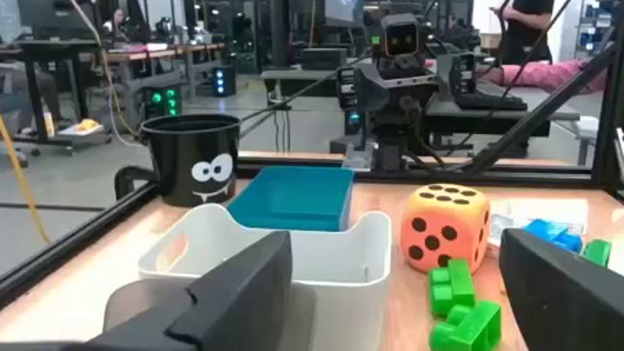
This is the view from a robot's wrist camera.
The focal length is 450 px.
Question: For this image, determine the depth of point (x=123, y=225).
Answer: around 24.2 inches

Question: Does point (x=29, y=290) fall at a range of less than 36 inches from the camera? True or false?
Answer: true

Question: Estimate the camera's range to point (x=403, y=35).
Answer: around 22.7 inches

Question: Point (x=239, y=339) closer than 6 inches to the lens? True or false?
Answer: true

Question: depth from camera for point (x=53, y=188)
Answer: around 117.2 inches

